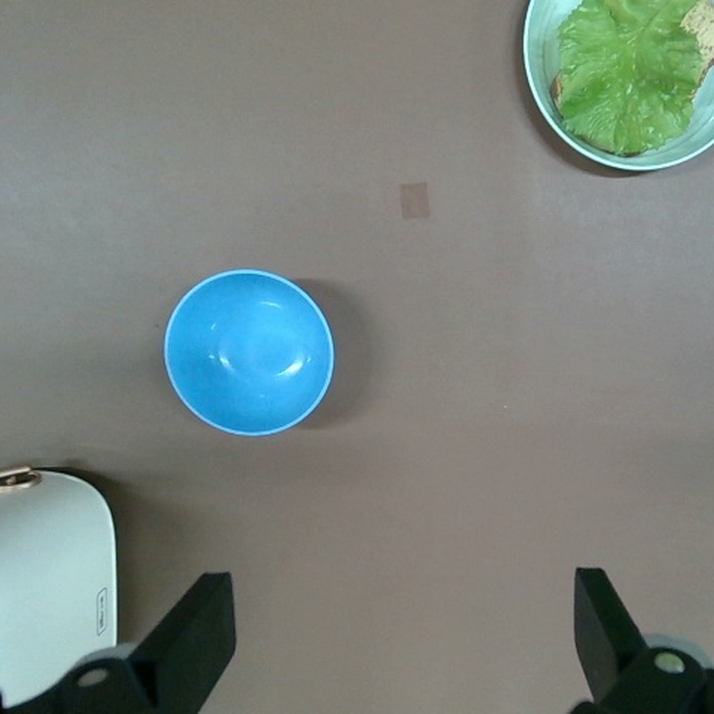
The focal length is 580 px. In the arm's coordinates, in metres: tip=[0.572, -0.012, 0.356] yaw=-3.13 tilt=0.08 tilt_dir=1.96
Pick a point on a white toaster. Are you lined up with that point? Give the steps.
White toaster: at (37, 527)
Spot straight below the gripper: (420, 366)
Offset right in the image ≈ -0.295 m
Offset up in the image ≈ -0.102 m
Image right, in the arm's axes = (cos(yaw), sin(yaw)) = (cos(-3.13), sin(-3.13)) = (-1.000, -0.012)
Image up, in the arm's axes = (-sin(yaw), cos(yaw)) = (0.012, -1.000)
Move = offset right × image right + offset up × image up = -0.295 × (-1.000, -0.012) + (-0.102) × (0.012, -1.000) = (0.294, 0.106) m
New position = tip + move = (0.572, -0.012) + (0.294, 0.106) = (0.866, 0.094) m
Distance to move = √(0.294² + 0.106²) = 0.313 m
Lined up (within 0.02 m)? 0.313 ≥ 0.02, so no
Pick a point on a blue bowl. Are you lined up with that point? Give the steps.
Blue bowl: at (249, 341)
Spot straight below the gripper: (420, 366)
Offset right in the image ≈ -0.149 m
Offset up in the image ≈ 0.028 m
Image right, in the arm's axes = (cos(yaw), sin(yaw)) = (cos(-3.13), sin(-3.13)) = (-1.000, -0.012)
Image up, in the arm's axes = (-sin(yaw), cos(yaw)) = (0.012, -1.000)
Move = offset right × image right + offset up × image up = -0.149 × (-1.000, -0.012) + 0.028 × (0.012, -1.000) = (0.149, -0.026) m
New position = tip + move = (0.572, -0.012) + (0.149, -0.026) = (0.721, -0.038) m
Distance to move = √(0.149² + (-0.026)²) = 0.151 m
Lined up (within 0.02 m)? 0.151 ≥ 0.02, so no
